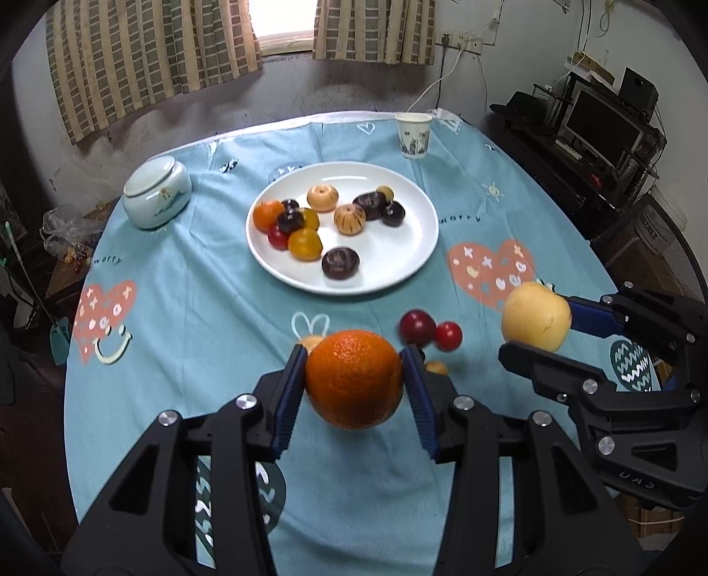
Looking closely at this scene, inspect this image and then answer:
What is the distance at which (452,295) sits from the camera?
314 millimetres

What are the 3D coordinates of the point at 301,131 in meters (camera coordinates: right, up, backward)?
(-0.118, 0.334, -0.536)

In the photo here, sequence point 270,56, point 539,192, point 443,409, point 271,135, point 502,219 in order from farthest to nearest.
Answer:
1. point 270,56
2. point 271,135
3. point 539,192
4. point 502,219
5. point 443,409

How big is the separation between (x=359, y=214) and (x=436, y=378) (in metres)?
0.275

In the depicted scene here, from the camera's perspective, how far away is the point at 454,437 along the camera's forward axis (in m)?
0.066

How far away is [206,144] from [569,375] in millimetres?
727

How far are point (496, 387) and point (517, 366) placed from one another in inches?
7.30

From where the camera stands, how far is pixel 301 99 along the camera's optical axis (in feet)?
2.991

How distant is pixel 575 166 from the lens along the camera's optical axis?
0.734 m

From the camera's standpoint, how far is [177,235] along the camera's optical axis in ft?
1.158

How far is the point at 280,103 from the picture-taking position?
90.4cm

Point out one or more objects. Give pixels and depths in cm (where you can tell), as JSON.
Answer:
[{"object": "white lidded jar", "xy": [156, 192], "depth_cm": 33.1}, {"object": "paper cup", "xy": [413, 134], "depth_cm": 44.8}, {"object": "pear", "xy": [536, 315], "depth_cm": 10.0}, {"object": "monitor", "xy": [597, 128]}, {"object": "blue cloth", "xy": [185, 319], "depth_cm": 28.2}, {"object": "white plate", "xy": [398, 270]}]

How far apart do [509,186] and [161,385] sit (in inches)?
24.83

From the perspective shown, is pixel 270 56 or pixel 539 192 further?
pixel 270 56

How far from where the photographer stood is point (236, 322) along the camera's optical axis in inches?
11.25

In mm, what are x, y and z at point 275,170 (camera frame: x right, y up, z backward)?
(-143, 201, -455)

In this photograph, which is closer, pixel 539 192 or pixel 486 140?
pixel 539 192

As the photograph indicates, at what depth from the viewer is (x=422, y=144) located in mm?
467
